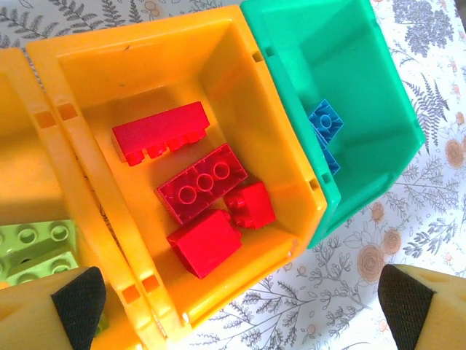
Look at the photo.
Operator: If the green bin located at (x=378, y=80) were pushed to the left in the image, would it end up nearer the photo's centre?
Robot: Yes.
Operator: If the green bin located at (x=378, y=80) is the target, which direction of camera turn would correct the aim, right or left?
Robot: Right.
